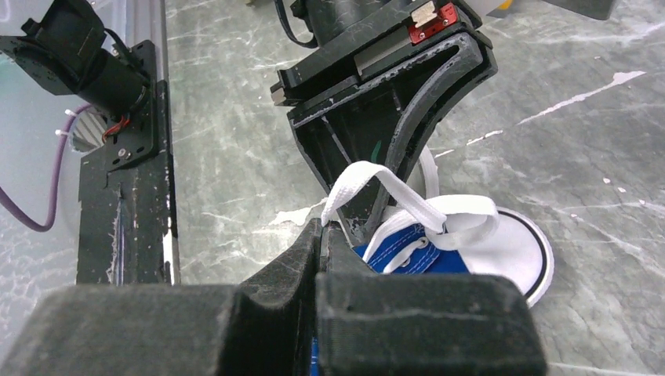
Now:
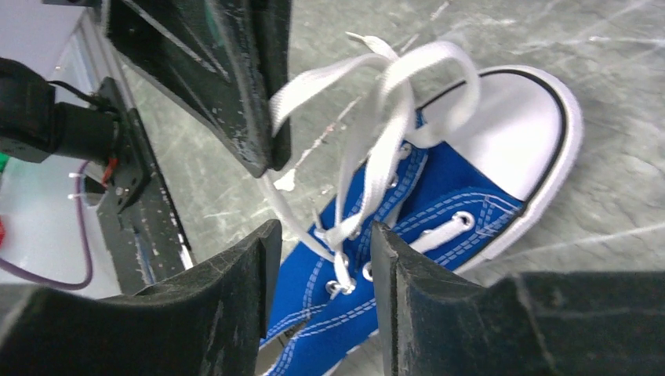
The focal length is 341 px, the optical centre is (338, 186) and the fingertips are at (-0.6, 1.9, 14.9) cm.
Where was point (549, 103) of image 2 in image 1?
[538, 254]
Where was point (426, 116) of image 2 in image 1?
[448, 227]
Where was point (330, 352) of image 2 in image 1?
out of view
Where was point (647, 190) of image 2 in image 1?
[576, 338]
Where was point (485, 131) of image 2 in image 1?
[487, 255]
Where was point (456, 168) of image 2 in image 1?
[458, 272]
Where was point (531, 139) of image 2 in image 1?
[517, 274]
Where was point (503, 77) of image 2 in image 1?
[512, 221]
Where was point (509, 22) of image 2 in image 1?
[522, 175]
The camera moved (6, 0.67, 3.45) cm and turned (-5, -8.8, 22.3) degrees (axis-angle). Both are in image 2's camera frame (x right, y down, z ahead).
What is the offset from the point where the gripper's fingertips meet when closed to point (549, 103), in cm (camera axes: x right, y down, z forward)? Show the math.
Same point in image 1: (538, 254)
Lens distortion: small
Without the rotation = (538, 254) rotated by (5, 8.8, -22.3) degrees = (621, 130)
Disparity in x = 621 - 549 = 72 px
Pixels from centre = 621 - 338 = 283 px
Depth = (focal length * move right - pixels from centre * move ahead) / disparity = (341 * 6 - 283 * 3.45) / 72 = (2046 - 976.35) / 72 = 1069.65 / 72 = 14.9 cm
Right of the camera = (x - centre x) * depth / focal length = (549 - 338) * 14.9 / 341 = 9.2 cm
Down from the camera = (y - centre y) * depth / focal length = (103 - 186) * 14.9 / 341 = -3.6 cm
From the fingertips = (right, down, depth) - fingertips = (9.2, -3.6, 14.9) - (-0.6, 1.9, 14.9) = (9.8, -5.5, 0.0) cm
Between the fingers? no
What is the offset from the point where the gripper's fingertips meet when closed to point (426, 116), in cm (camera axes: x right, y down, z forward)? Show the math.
Same point in image 1: (448, 227)
Lens distortion: small
Without the rotation = (448, 227) rotated by (5, 8.8, -22.3) degrees = (510, 141)
Disparity in x = 510 - 426 = 84 px
Pixels from centre = 510 - 338 = 172 px
Depth = (focal length * move right - pixels from centre * move ahead) / disparity = (341 * 6 - 172 * 3.45) / 84 = (2046 - 593.4) / 84 = 1452.6 / 84 = 17.3 cm
Right of the camera = (x - centre x) * depth / focal length = (426 - 338) * 17.3 / 341 = 4.5 cm
Down from the camera = (y - centre y) * depth / focal length = (116 - 186) * 17.3 / 341 = -3.6 cm
From the fingertips = (right, down, depth) - fingertips = (4.5, -3.6, 17.3) - (-0.6, 1.9, 14.9) = (5.1, -5.5, 2.4) cm
Between the fingers? no
